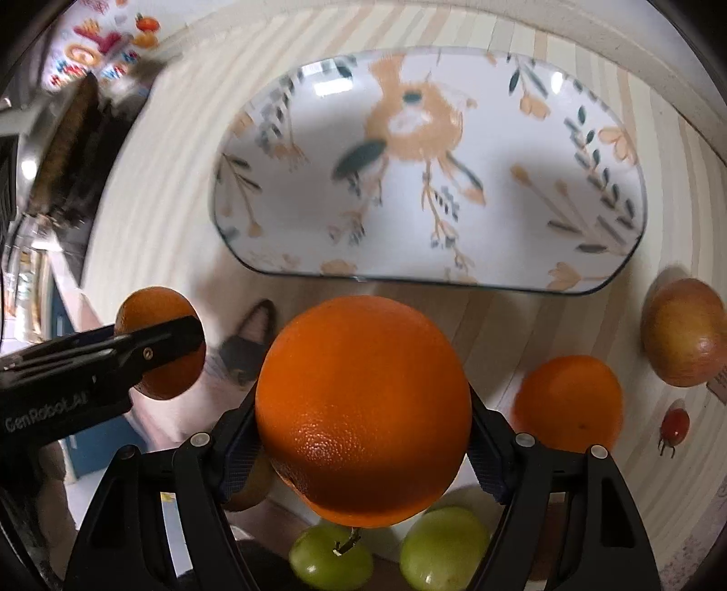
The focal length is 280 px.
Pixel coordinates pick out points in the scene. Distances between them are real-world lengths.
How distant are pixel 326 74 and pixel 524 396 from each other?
0.765 feet

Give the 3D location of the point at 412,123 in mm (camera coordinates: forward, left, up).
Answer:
(145, -31, 115)

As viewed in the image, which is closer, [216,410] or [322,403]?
[322,403]

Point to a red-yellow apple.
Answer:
[682, 337]

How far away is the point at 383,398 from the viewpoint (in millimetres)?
65

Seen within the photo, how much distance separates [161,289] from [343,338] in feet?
0.40

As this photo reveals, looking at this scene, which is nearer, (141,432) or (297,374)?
(297,374)

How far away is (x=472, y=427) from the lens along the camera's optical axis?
0.256 ft

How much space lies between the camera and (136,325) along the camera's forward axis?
11.1 cm

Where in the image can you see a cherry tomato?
(675,425)

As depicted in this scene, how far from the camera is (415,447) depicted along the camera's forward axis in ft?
0.21

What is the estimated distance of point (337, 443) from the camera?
6.3 centimetres

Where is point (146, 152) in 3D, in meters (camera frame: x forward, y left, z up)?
(0.248, 0.290, 0.211)

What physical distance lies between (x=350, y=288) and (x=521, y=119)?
6.14 inches

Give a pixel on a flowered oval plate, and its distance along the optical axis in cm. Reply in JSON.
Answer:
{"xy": [432, 255], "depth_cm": 13.7}

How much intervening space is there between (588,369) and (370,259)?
0.12 metres

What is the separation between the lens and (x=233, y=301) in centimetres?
19.1

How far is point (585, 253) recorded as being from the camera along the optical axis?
112mm

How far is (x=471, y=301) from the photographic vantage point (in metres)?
0.15

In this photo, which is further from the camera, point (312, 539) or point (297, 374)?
point (312, 539)
